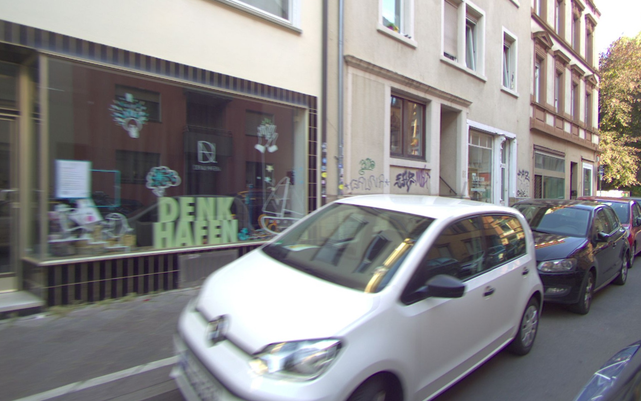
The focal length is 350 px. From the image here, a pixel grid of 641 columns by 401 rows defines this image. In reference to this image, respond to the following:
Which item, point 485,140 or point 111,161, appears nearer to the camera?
point 111,161

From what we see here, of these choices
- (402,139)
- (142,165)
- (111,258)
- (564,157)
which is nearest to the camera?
(111,258)

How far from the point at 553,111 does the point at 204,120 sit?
15.2 meters

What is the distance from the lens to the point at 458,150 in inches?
405

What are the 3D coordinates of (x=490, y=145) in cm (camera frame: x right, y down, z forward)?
(571, -176, 1180)

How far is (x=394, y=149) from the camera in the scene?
28.4ft

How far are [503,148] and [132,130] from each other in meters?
11.4

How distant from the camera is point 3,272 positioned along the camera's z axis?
170 inches

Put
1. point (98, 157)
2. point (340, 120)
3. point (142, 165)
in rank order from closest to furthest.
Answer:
1. point (98, 157)
2. point (142, 165)
3. point (340, 120)

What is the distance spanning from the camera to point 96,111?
4718mm

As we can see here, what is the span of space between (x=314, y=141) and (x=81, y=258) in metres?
4.00

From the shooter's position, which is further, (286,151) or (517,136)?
(517,136)

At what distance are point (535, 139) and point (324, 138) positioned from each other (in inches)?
438

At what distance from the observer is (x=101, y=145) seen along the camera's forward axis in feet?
14.8

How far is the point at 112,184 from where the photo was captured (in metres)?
4.47

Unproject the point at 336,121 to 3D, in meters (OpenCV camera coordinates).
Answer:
(0.32, -1.51, 6.96)

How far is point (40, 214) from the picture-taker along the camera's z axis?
4168 mm

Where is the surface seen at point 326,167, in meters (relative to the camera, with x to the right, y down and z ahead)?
(0.11, -0.61, 6.69)

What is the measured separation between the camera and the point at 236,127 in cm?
581

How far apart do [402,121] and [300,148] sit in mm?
3327

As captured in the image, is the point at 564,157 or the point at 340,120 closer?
the point at 340,120

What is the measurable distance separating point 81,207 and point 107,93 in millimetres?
1441

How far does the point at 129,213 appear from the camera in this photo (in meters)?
4.75
